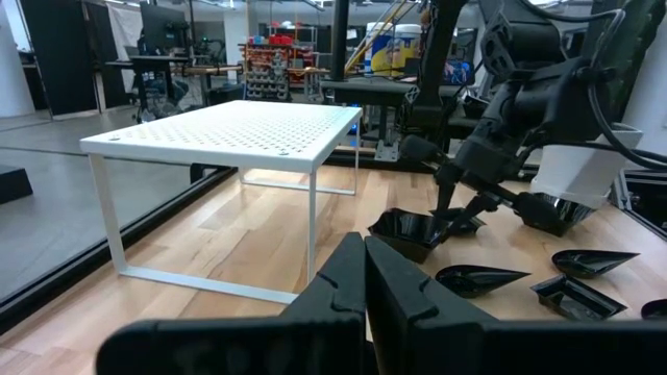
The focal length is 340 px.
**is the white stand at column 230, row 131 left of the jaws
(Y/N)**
Y.

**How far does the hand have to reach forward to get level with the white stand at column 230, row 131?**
27.2 cm.

